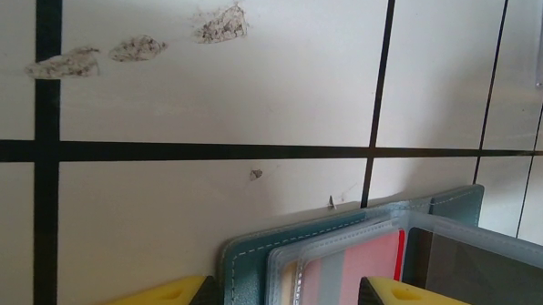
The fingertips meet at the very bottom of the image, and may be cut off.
Operator: Is the separation between the dark VIP card @ x=459, y=270 and the tool tip below 50 mm? Reply YES or NO.
Robot: NO
